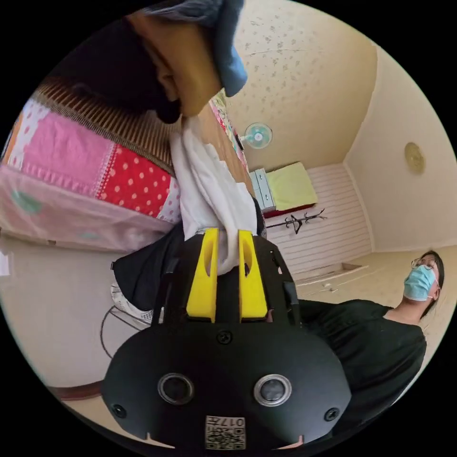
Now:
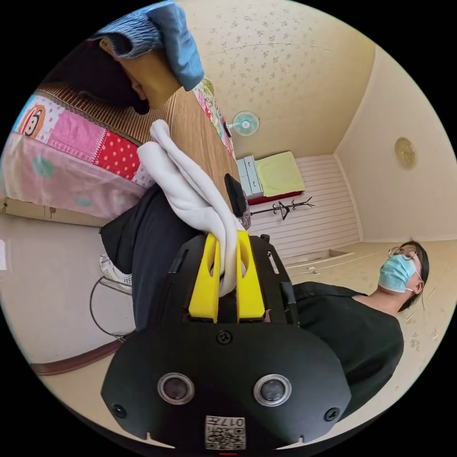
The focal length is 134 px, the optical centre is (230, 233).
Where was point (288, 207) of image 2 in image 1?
[300, 220]
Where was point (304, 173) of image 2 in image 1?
[316, 184]
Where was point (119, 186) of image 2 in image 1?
[139, 224]
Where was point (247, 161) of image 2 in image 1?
[258, 174]
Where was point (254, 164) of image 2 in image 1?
[265, 177]
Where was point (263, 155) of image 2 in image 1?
[274, 167]
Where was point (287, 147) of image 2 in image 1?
[297, 158]
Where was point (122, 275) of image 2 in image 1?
[139, 311]
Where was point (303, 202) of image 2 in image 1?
[315, 215]
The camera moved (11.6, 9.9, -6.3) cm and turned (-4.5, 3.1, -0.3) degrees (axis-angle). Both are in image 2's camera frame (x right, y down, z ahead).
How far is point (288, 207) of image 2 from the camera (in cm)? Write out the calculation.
Match in image 1: (300, 220)
Lens distortion: too large to triangulate
Estimated depth ≈ 312.8 cm
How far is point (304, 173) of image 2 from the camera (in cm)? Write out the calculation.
Match in image 1: (316, 184)
Lens distortion: too large to triangulate
Estimated depth ≈ 311.9 cm
